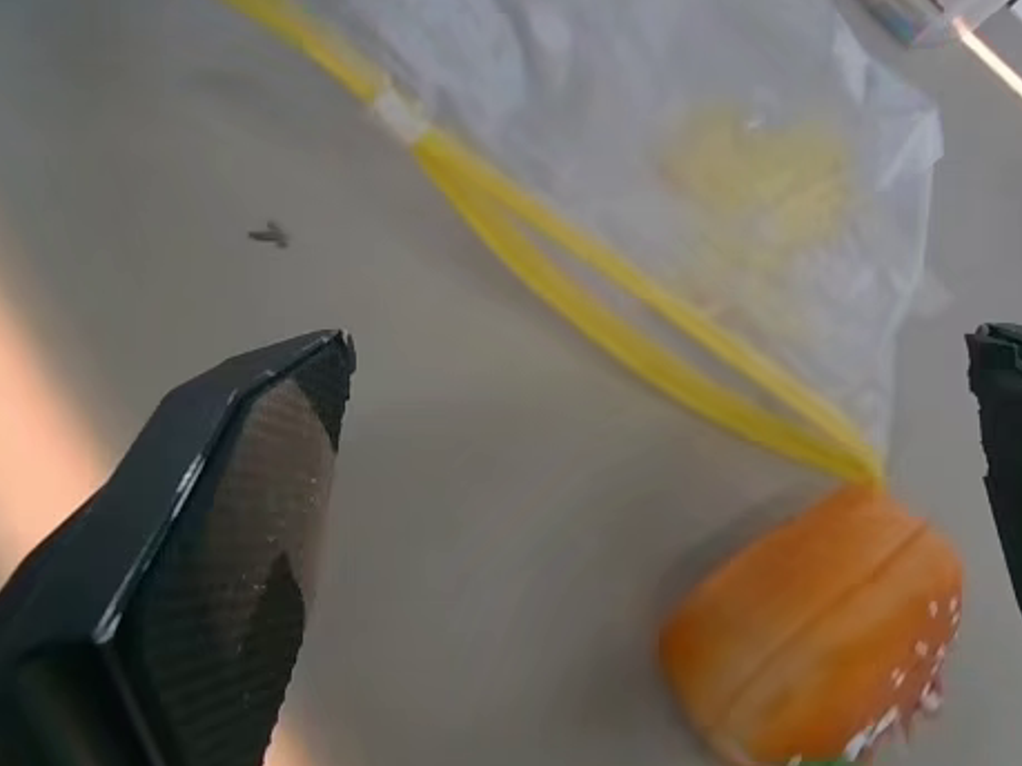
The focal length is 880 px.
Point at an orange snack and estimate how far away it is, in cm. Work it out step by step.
Position in the image: (802, 653)
Edge pixels: (753, 545), (894, 728)
Span in pixels = √((894 − 753)² + (728 − 545)²) = 231 px
Physical span ≈ 4.7 cm
Distance from the camera = focal length × physical span ÷ span in pixels = 880 × 4.7 ÷ 231 = 17.9 cm
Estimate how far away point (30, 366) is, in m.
0.164
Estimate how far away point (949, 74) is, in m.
0.522
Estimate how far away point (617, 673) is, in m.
0.182
